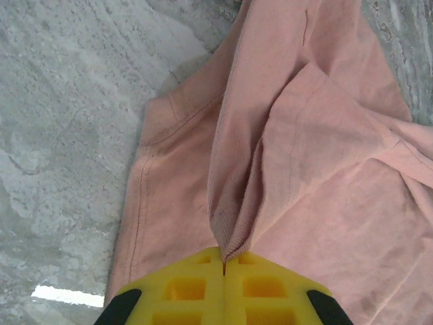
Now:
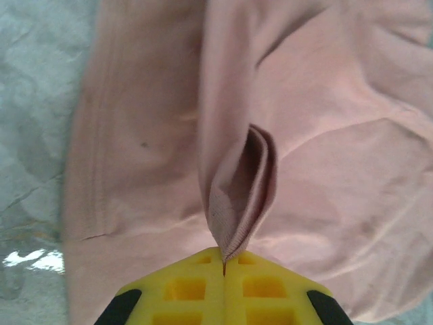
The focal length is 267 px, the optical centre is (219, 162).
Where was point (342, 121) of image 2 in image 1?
[335, 216]
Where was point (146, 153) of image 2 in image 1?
hidden
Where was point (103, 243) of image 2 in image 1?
out of view
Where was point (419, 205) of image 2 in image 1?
[419, 269]
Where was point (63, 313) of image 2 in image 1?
out of view
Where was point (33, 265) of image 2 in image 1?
out of view
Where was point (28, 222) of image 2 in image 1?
out of view
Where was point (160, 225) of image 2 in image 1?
out of view
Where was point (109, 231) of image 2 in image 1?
out of view
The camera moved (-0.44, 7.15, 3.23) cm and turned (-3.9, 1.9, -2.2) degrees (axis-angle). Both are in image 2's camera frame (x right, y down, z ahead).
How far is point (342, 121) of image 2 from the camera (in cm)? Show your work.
In image 1: (335, 216)
Lens distortion: small
Without the rotation = (335, 216) rotated by (3.9, -1.9, 2.2) degrees = (322, 201)
Disparity in y = 201 - 121 = 80 px
Pixels from centre = 201 - 162 = 39 px
Depth = (focal length * move down - pixels from centre * move ahead) / disparity = (267 * 7.15 - 39 * 3.23) / 80 = (1909.05 - 125.97) / 80 = 1783.08 / 80 = 22.3 cm
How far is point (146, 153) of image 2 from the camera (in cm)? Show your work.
In image 1: hidden, so can't triangulate
Depth by eye ≈ 14.2 cm
